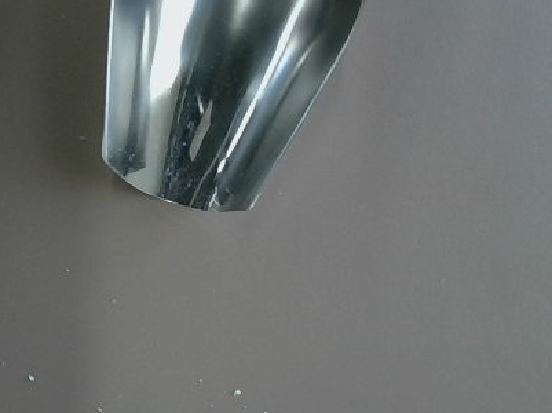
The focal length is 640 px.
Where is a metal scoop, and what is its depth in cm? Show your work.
Pixel: (231, 58)
Endpoints: (107, 49), (338, 61)
Apparent span = √((338 − 107)² + (61 − 49)²) = 231 px
Actual span ≈ 9.4 cm
Depth = focal length × actual span / apparent span = 640 × 9.4 / 231 = 26.0 cm
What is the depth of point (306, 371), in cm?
31.5
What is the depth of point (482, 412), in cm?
31.7
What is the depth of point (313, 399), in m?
0.317
